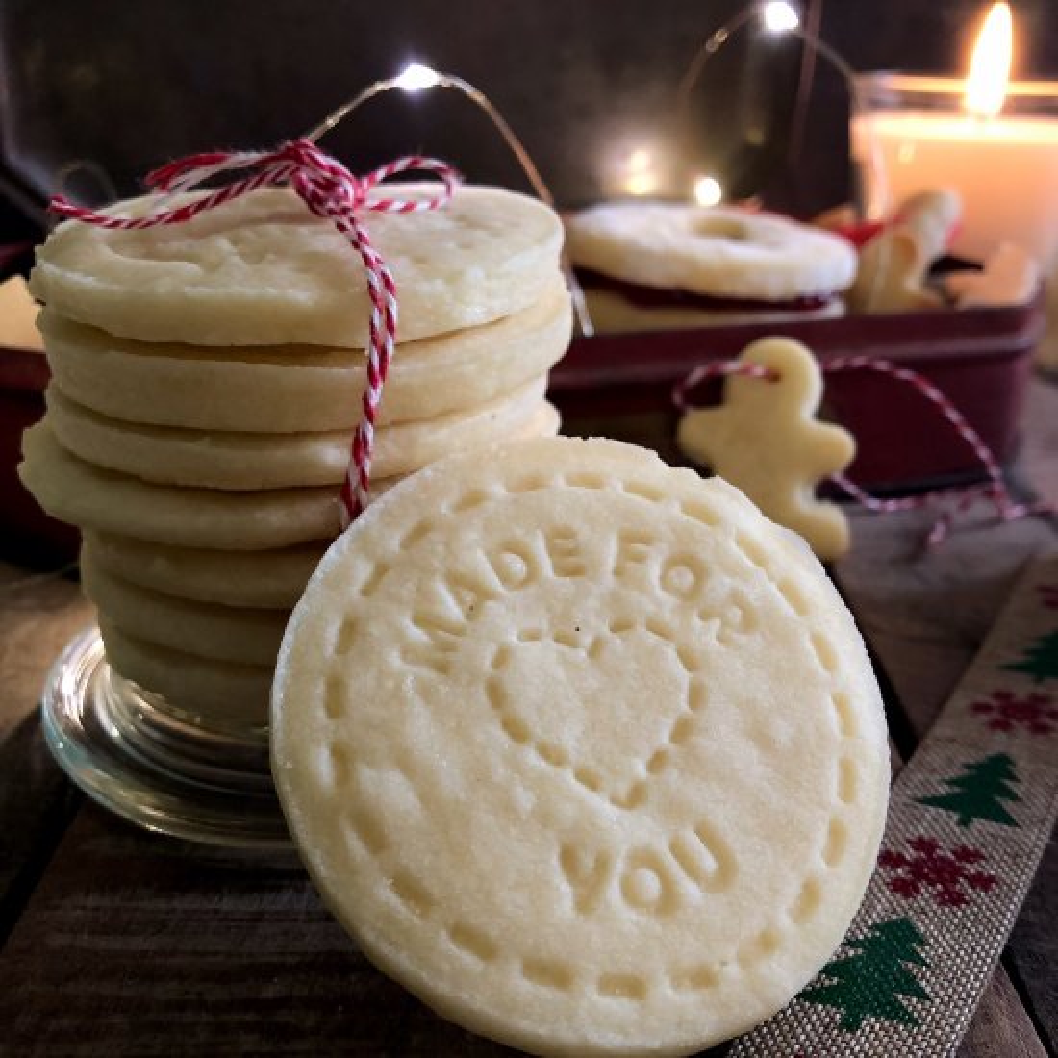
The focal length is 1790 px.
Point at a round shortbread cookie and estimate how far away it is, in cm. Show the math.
Position in the image: (191, 506)
Edges: (37, 499), (556, 429)
Size in pixels = sqrt((556 - 37)^2 + (499 - 429)^2) = 524 px
Physical size: about 6.8 cm
Distance from the camera = focal length * physical size / size in pixels = 1790 * 6.8 / 524 = 23.2 cm
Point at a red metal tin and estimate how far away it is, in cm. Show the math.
Position in the image: (851, 395)
Edges: (554, 376), (1024, 387)
Size in pixels = sqrt((1024 - 554)^2 + (387 - 376)^2) = 470 px
Physical size: about 9.4 cm
Distance from the camera = focal length * physical size / size in pixels = 1790 * 9.4 / 470 = 35.8 cm
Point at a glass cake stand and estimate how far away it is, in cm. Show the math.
Position in the image: (156, 756)
Edges: (47, 683), (289, 845)
Size in pixels = sqrt((289 - 47)^2 + (845 - 683)^2) = 291 px
Physical size: about 4.1 cm
Distance from the camera = focal length * physical size / size in pixels = 1790 * 4.1 / 291 = 25.2 cm
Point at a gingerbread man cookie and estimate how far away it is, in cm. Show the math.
Position in the image: (776, 443)
Edges: (739, 358), (830, 558)
Size in pixels = sqrt((830 - 739)^2 + (558 - 358)^2) = 220 px
Physical size: about 4.0 cm
Distance from the camera = focal length * physical size / size in pixels = 1790 * 4.0 / 220 = 32.5 cm
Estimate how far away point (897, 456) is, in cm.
36.4
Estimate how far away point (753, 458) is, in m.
0.327
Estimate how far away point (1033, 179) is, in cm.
43.6
